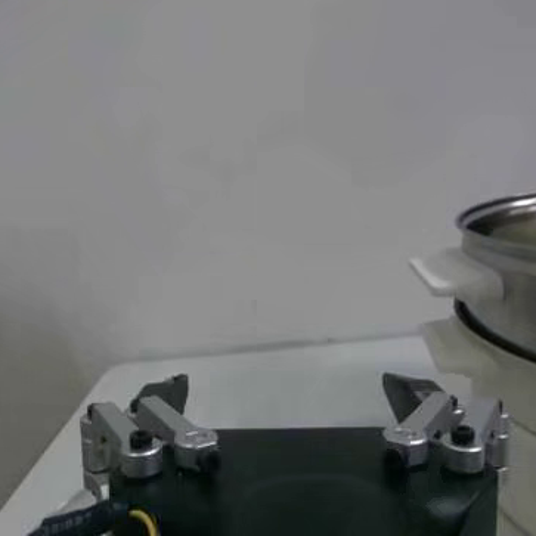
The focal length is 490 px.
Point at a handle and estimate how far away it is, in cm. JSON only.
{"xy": [455, 276], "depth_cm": 32.9}
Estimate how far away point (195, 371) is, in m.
0.685
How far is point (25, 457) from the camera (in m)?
0.800
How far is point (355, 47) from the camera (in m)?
0.619
